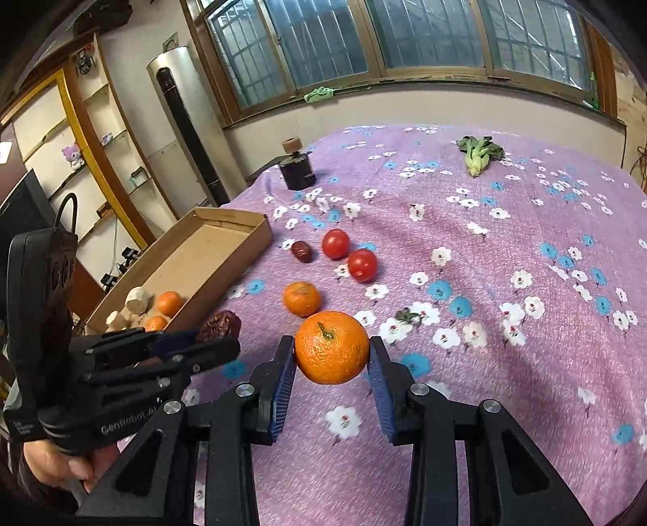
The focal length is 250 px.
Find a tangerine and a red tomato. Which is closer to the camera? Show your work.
Tangerine: pixel (331, 342), depth ≈ 11.2 cm
Red tomato: pixel (362, 261), depth ≈ 21.9 cm
Depths: 11.2 < 21.9
Closer to the camera: tangerine
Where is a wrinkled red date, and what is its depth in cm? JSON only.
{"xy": [225, 324], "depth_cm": 16.7}
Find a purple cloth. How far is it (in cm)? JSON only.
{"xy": [443, 272], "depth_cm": 19.9}
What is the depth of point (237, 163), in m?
1.997
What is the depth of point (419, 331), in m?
0.182
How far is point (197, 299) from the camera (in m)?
0.241
